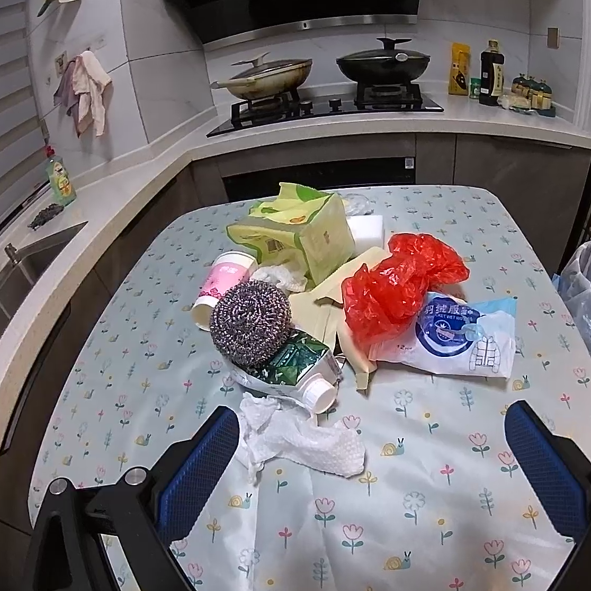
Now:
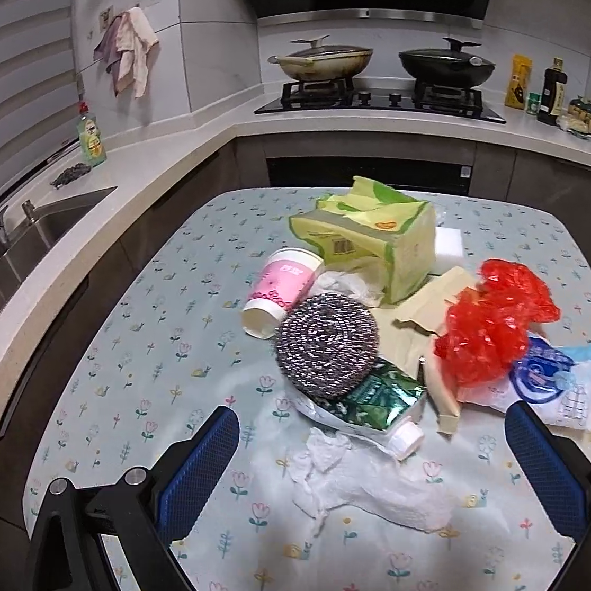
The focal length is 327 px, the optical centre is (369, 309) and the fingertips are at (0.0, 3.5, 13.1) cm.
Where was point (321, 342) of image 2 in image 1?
[242, 319]
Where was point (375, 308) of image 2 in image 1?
[301, 292]
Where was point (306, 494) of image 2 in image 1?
[243, 450]
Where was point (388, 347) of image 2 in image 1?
[309, 321]
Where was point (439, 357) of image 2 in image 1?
[347, 323]
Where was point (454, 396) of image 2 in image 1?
[366, 356]
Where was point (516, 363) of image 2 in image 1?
[416, 319]
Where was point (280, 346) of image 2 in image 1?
[212, 327]
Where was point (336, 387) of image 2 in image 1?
[255, 354]
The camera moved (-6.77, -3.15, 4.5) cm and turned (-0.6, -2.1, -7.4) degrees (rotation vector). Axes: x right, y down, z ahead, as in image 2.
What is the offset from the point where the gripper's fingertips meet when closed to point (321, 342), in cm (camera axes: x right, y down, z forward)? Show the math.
Match in image 1: (242, 319)
Lens distortion: too large to triangulate
Estimated depth ≈ 23.1 cm
Right of the camera = (x - centre x) × depth / focal length = (321 - 369) × 23.1 / 327 = -3.4 cm
Down from the camera = (y - centre y) × depth / focal length = (342 - 309) × 23.1 / 327 = 2.3 cm
Offset = (right, down, depth) - fingertips = (-3.4, 2.3, 23.1) - (0.0, 3.5, 13.1) = (-3.4, -1.2, 10.0) cm
Between the fingers? no
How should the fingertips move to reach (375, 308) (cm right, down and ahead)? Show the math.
Match in image 1: (301, 292)
Lens distortion: small
Corrected for the turn = (301, 292) rotated by (0.6, 2.1, 7.4) degrees = (316, 281)
Parallax in x = 316 - 375 = -59 px
Pixels from centre = 316 - 369 = -53 px
Depth = (focal length × move right - pixels from centre × move ahead) / parallax = (327 × (-6.77) - (-53) × 4.5) / (-59) = (-2213.79 - (-238.5)) / (-59) = -1975.29 / (-59) = 33.5 cm
Right of the camera = (x - centre x) × depth / focal length = (375 - 369) × 33.5 / 327 = 0.6 cm
Down from the camera = (y - centre y) × depth / focal length = (308 - 309) × 33.5 / 327 = -0.1 cm
Offset = (right, down, depth) - fingertips = (0.6, -0.1, 33.5) - (0.0, 3.5, 13.1) = (0.6, -3.6, 20.4) cm
Between the fingers? no
